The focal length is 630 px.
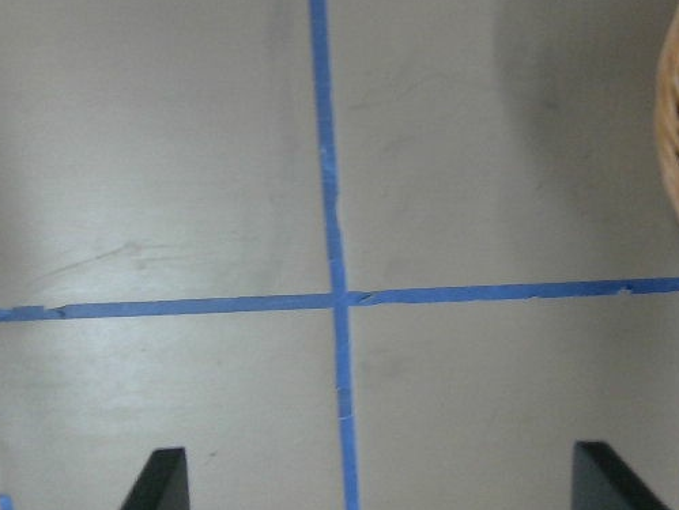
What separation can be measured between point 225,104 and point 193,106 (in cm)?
1.8

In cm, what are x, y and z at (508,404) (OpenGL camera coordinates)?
(11.1, -9.8, -42.1)

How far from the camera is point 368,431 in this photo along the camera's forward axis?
0.429 metres

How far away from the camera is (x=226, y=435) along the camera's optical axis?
43.1cm

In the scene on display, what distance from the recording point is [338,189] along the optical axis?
378mm

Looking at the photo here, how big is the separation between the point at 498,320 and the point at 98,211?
0.845 feet

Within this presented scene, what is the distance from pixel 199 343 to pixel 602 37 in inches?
11.91

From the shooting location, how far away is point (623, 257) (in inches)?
15.33

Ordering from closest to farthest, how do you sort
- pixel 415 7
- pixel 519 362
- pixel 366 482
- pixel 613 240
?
pixel 415 7 < pixel 613 240 < pixel 519 362 < pixel 366 482

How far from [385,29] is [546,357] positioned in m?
0.227

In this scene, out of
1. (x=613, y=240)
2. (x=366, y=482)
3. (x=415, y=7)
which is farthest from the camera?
(x=366, y=482)

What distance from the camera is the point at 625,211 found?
0.381 m

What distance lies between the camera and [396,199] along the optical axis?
14.95 inches

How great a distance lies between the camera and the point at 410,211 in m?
0.382

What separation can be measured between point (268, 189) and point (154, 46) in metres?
0.104

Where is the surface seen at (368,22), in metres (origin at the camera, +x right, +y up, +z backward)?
(0.016, 0.130, -0.349)

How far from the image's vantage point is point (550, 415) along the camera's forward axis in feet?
1.388

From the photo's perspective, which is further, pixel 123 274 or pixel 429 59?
pixel 123 274

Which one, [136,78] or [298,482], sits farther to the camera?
[298,482]

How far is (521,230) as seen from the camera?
0.385 meters

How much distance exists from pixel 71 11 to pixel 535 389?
36.4cm

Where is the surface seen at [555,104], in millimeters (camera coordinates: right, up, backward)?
(124, 87, -361)
